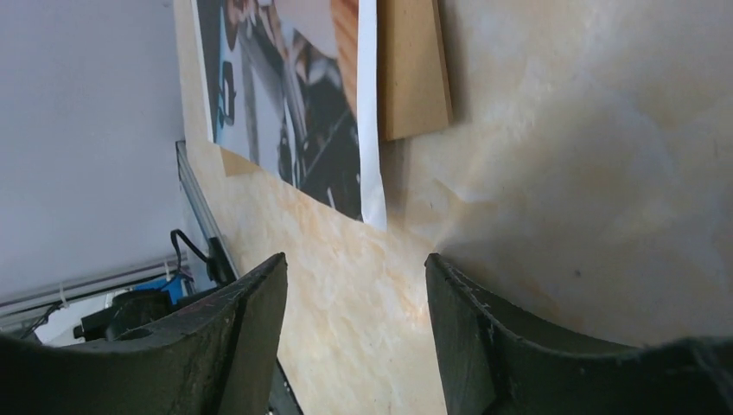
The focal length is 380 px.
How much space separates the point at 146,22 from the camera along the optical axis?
1.573 feet

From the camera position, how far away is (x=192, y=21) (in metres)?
0.38

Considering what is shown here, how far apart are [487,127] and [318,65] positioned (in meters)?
0.10

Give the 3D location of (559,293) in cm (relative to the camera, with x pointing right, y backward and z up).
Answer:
(5.5, -10.6, -2.4)

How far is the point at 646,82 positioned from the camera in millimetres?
79

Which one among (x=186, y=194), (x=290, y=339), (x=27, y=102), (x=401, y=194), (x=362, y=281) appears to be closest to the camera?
(x=401, y=194)

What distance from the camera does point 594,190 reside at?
9.2 cm

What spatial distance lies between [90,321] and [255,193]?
0.23m

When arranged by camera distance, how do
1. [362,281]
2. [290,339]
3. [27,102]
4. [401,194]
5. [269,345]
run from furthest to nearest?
1. [27,102]
2. [290,339]
3. [362,281]
4. [401,194]
5. [269,345]

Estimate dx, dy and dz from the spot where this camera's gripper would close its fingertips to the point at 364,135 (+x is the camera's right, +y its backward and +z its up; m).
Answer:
(0.003, -0.004, 0.051)

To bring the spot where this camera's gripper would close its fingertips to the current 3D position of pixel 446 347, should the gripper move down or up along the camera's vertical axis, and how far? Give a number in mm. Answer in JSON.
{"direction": "down", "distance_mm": 22}

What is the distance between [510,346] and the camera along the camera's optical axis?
6.6cm

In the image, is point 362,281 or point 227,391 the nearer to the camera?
point 227,391

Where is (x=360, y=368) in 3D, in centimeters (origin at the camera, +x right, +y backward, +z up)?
(-0.4, -22.6, -9.6)

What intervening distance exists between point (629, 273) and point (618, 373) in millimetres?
58

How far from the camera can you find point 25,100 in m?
0.47

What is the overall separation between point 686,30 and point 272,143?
8.59 inches

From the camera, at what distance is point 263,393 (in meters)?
0.11

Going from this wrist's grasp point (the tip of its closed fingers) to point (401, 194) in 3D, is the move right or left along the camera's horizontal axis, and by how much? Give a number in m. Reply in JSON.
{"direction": "right", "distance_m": 0.018}

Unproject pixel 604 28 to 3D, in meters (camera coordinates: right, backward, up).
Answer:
(0.053, -0.083, 0.041)

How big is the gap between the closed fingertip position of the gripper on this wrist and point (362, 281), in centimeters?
5.5

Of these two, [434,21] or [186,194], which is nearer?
[434,21]

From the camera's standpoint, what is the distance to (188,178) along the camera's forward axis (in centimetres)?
59.0

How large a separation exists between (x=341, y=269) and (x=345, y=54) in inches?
4.63

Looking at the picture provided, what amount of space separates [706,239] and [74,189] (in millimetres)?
729

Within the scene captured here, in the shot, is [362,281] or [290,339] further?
[290,339]

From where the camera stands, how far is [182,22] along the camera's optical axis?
41.4cm
